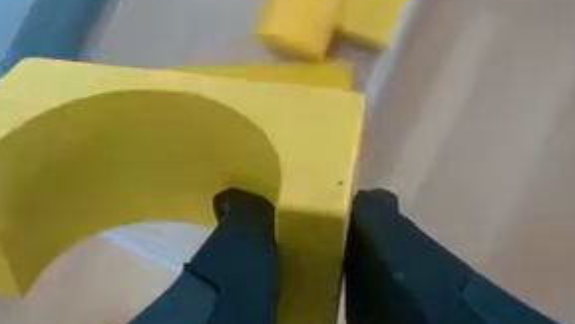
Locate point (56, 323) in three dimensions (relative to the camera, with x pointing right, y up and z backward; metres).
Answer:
(-0.102, -0.071, -0.283)

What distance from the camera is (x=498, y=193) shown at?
0.253 m

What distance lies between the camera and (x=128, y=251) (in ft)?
0.923

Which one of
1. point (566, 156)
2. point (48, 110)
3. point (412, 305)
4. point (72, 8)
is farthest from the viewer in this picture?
point (72, 8)

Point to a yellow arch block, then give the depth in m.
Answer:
(140, 177), 0.119 m

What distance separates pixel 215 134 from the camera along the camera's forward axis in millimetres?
107

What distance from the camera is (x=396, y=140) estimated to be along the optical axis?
26.3 centimetres

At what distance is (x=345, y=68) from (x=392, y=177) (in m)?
0.048

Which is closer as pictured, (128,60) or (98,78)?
(98,78)

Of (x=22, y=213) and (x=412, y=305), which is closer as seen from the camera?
(x=412, y=305)

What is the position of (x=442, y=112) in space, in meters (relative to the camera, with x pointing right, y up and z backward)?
(0.062, 0.020, -0.261)

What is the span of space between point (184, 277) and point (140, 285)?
21.3 cm

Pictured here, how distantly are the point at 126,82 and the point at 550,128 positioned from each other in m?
0.193

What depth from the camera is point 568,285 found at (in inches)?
9.59

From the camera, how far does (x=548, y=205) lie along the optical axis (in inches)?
9.78

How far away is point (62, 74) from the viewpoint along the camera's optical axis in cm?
10.9

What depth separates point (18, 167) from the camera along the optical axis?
4.10 inches

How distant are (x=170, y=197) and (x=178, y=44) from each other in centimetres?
17.8
